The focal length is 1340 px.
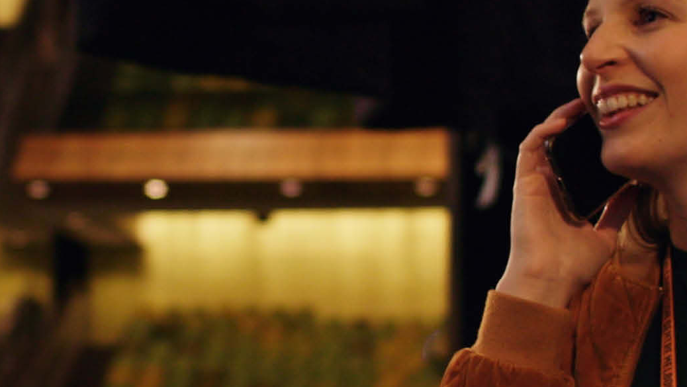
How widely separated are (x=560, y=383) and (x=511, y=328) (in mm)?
54

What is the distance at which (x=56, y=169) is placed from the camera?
8.67 meters

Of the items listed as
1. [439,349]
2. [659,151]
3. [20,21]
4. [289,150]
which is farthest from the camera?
[20,21]

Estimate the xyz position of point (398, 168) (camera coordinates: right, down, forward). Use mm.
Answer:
(341, -159, 8423)

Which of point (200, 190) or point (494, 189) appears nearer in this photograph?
point (494, 189)

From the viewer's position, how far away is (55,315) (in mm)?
9802

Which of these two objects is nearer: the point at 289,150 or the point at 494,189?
the point at 494,189

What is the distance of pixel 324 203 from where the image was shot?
928 cm

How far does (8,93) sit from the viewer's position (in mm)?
9150

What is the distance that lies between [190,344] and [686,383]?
8119 millimetres

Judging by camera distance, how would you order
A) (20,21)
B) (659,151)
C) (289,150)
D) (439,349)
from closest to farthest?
(659,151) → (439,349) → (289,150) → (20,21)

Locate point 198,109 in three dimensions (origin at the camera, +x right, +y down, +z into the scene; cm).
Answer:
(-103, -60, 945)

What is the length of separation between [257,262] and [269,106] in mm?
1751

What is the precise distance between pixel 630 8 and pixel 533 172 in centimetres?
16

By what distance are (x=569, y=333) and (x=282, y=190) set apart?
7870 mm

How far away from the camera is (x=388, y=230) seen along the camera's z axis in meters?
10.5

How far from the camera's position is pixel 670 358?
102 cm

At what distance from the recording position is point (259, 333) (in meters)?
9.15

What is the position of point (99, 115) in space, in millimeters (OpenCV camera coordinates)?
(-1759, -562, 9556)

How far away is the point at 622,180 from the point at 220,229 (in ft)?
30.0

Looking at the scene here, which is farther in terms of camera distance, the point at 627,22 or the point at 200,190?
the point at 200,190

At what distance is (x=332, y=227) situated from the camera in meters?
10.6

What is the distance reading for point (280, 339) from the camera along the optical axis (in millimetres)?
9053
